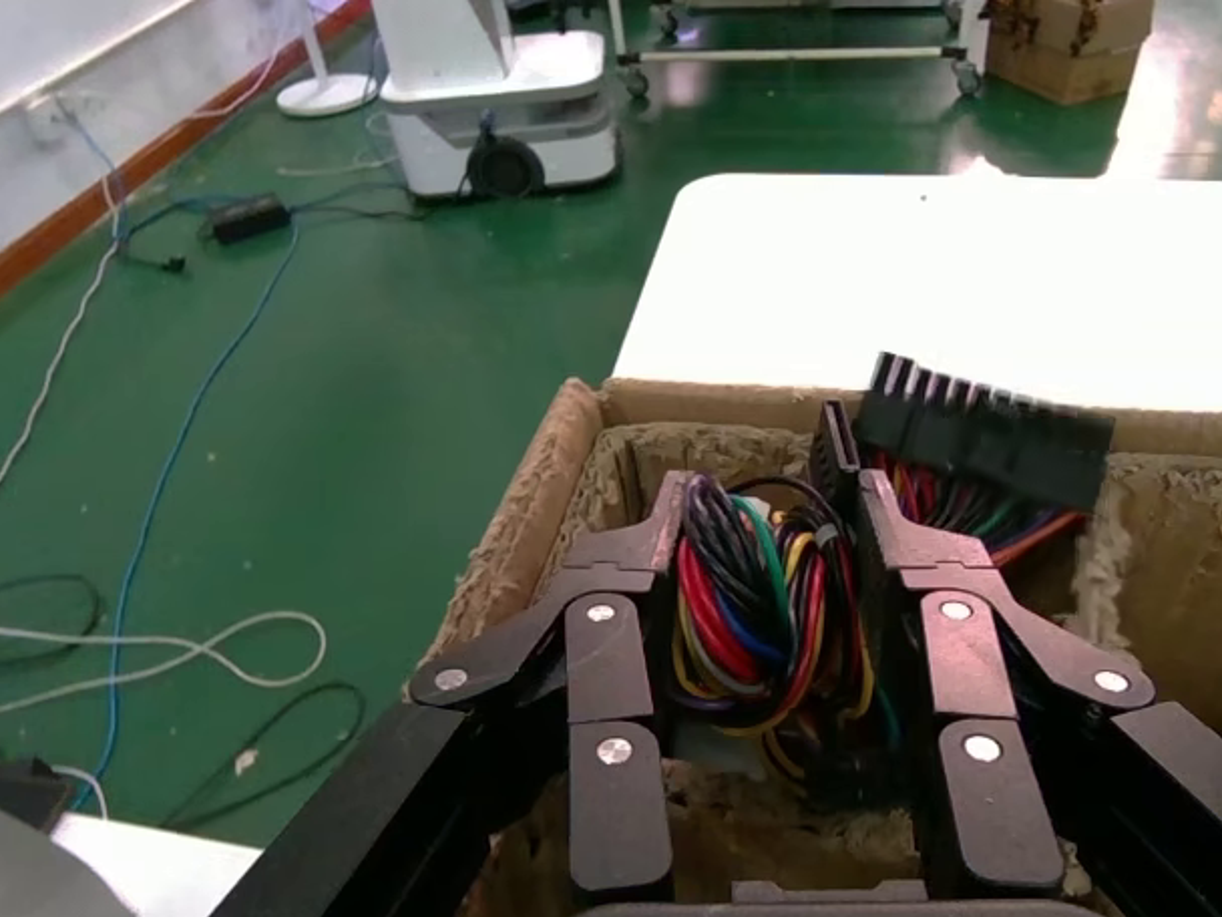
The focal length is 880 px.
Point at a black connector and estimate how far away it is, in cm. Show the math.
Location: (254, 216)
Edges: (209, 229), (287, 208)
Span in pixels = √((287 - 209)² + (229 - 208)²) = 81 px
Physical span ≈ 21.1 cm
Depth = focal length × physical span / span in pixels = 880 × 21.1 / 81 = 229.2 cm
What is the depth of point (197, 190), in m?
2.651
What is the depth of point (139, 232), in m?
2.481
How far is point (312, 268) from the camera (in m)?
2.288
